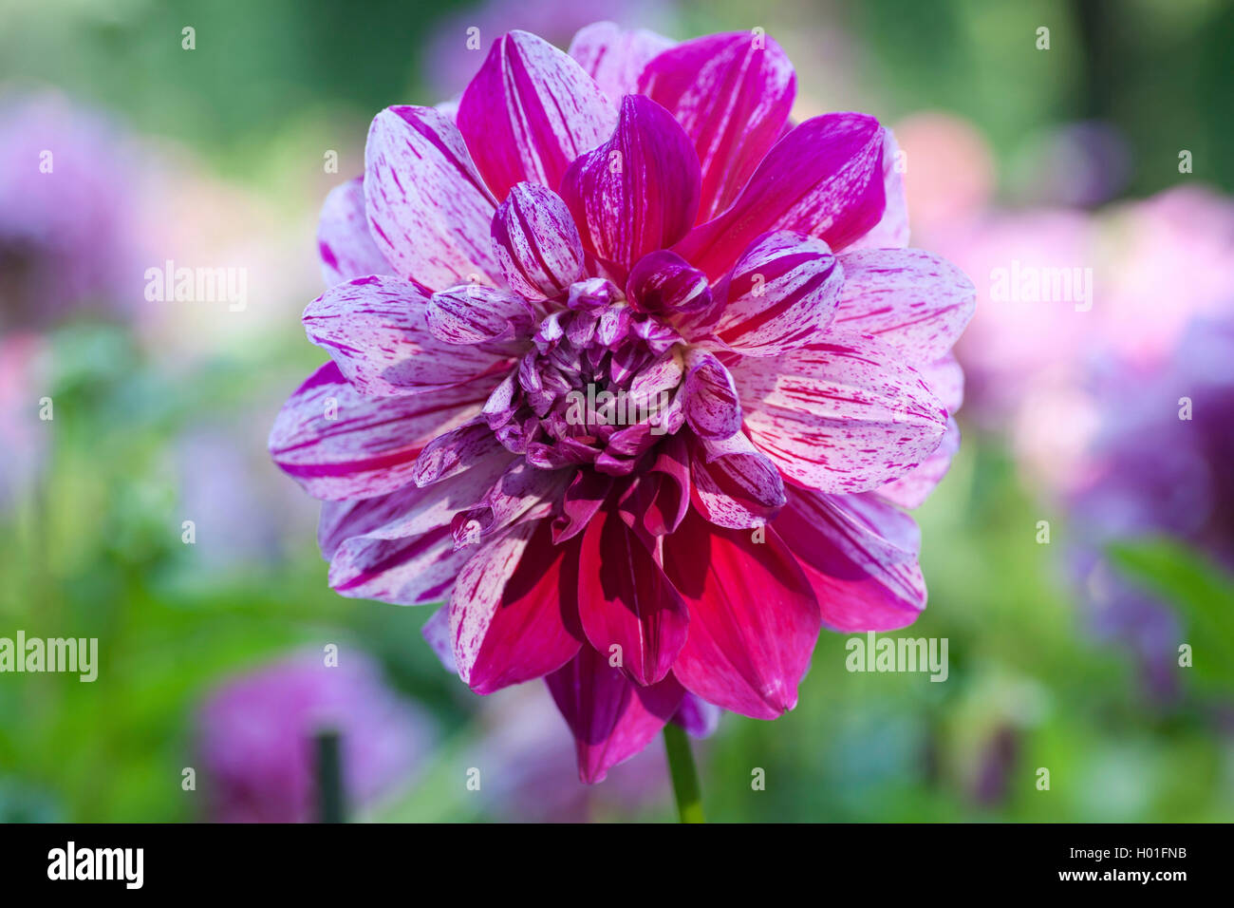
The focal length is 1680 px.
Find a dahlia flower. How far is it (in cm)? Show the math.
Position in the image: (628, 382)
Edge pixels: (579, 36), (683, 722)
Span in pixels = √((683 - 579)² + (722 - 36)²) = 694 px
Actual span ≈ 12.8 cm
Depth = focal length · actual span / span in pixels = 1680 · 12.8 / 694 = 31.0 cm
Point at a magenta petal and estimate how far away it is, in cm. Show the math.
Position in the image: (840, 414)
Edge pixels: (737, 389), (944, 428)
Span in pixels = √((944 - 737)² + (428 - 389)²) = 211 px
Actual span ≈ 3.8 cm
Depth = focal length · actual span / span in pixels = 1680 · 3.8 / 211 = 30.3 cm
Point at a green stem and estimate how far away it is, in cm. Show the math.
Position in the image: (682, 775)
Edge pixels: (670, 722), (694, 822)
Span in pixels = √((694 - 670)² + (822 - 722)²) = 103 px
Actual span ≈ 1.8 cm
Depth = focal length · actual span / span in pixels = 1680 · 1.8 / 103 = 29.4 cm
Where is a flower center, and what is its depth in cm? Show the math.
Position in the image: (592, 385)
Edge pixels: (514, 451), (664, 323)
Span in pixels = √((664 - 514)² + (451 - 323)²) = 197 px
Actual span ≈ 3.6 cm
Depth = focal length · actual span / span in pixels = 1680 · 3.6 / 197 = 30.7 cm
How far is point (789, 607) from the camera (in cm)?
31.0
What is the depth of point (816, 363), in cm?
31.2
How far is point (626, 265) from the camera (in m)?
0.31
